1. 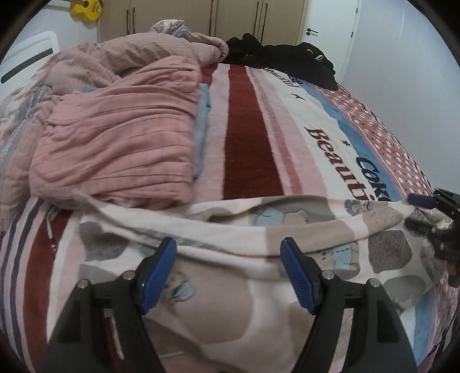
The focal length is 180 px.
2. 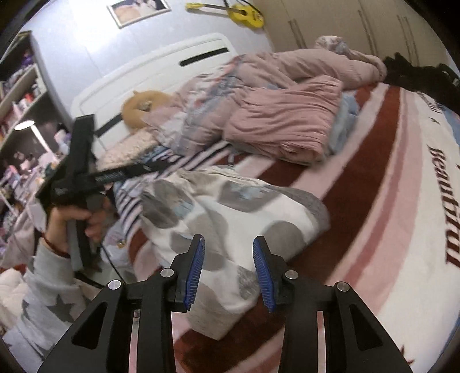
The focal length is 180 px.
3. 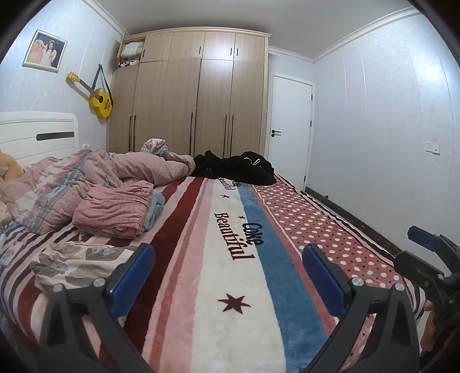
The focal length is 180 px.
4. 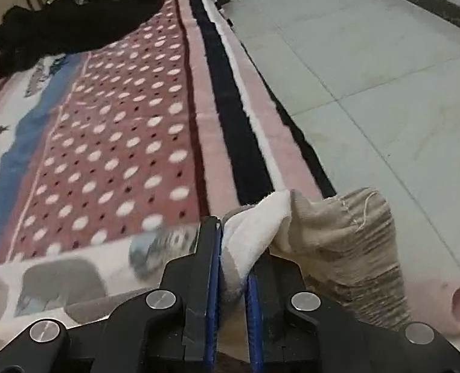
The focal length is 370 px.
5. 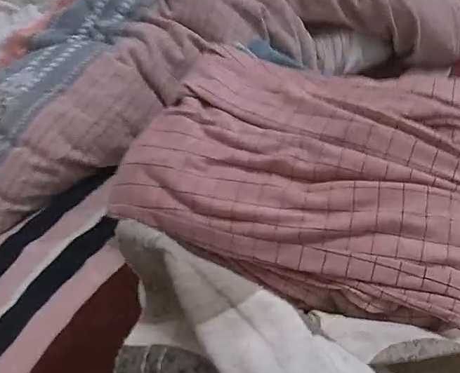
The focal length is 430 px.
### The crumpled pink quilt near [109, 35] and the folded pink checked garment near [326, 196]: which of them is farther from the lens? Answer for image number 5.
That's the crumpled pink quilt.

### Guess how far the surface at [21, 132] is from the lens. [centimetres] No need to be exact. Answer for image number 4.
61 centimeters, roughly.

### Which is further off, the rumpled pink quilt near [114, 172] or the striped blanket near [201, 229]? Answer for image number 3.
I'd go with the rumpled pink quilt.

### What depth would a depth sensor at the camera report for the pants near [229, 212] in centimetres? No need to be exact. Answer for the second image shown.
About 22 centimeters.

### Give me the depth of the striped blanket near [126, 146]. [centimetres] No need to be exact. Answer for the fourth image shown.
It's roughly 46 centimeters from the lens.

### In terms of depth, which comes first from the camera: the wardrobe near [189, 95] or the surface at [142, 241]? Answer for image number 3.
Pretty sure it's the surface at [142, 241].

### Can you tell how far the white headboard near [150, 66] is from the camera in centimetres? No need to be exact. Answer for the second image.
Roughly 94 centimeters from the viewpoint.

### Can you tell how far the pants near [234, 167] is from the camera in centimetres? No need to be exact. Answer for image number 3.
Looks like 116 centimeters.

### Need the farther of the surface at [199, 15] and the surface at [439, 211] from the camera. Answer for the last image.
The surface at [199, 15] is farther.

